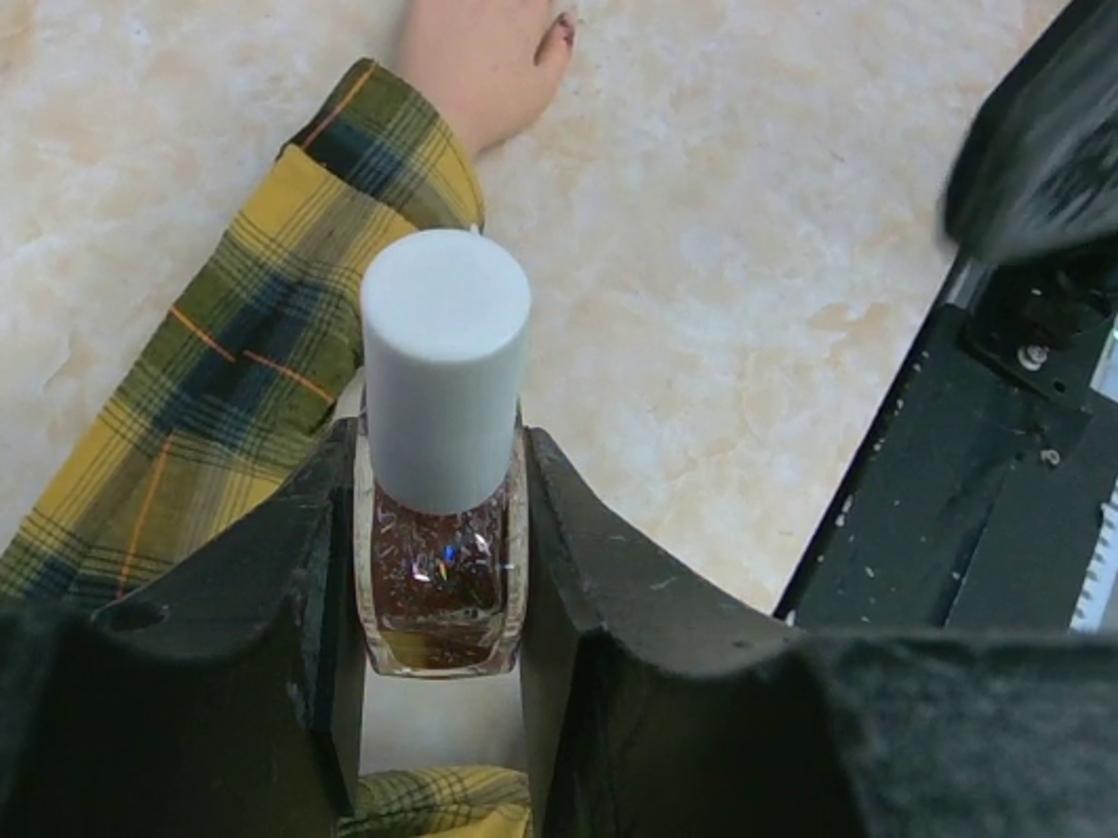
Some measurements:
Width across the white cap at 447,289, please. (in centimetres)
1.5 centimetres

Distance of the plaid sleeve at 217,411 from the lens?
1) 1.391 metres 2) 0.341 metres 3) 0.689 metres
2)

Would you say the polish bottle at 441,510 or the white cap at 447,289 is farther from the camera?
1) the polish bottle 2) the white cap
1)

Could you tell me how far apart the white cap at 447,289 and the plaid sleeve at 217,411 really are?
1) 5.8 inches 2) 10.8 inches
2)

